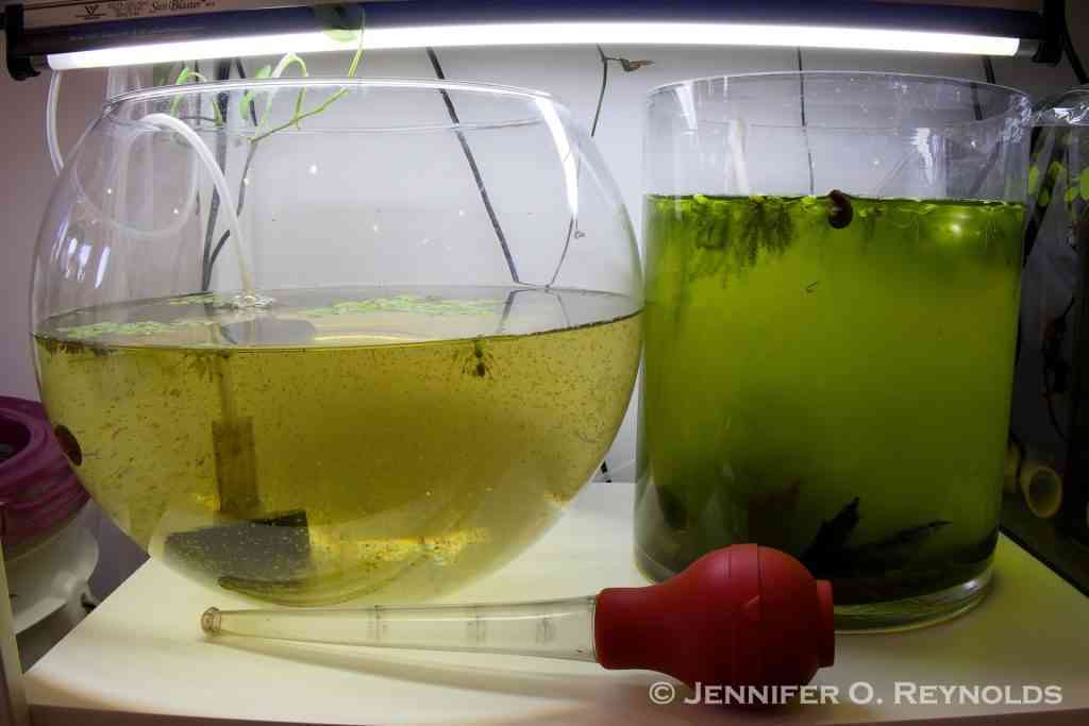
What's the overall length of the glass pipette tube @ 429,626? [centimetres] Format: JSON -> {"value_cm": 17.6}
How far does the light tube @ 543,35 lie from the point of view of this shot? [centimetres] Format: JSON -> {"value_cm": 64.5}
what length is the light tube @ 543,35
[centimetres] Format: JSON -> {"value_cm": 54.3}
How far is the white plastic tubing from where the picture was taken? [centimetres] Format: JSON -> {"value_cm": 51.5}
